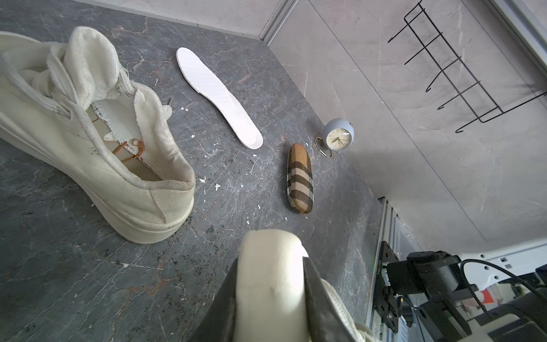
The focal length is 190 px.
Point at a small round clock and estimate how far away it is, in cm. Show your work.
Location: (337, 136)
Endpoints: (326, 124), (343, 149)
Size in the image = sqrt((343 - 326)**2 + (149 - 124)**2) = 30 px
Physical size ~ 8.6 cm
Distance = focal length * physical size / size in the image = 190 * 8.6 / 30 = 54.5 cm
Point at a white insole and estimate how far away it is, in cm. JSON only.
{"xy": [204, 81], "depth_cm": 38.8}
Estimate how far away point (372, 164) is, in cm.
70.3
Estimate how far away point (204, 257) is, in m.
0.24
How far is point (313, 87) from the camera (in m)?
0.73
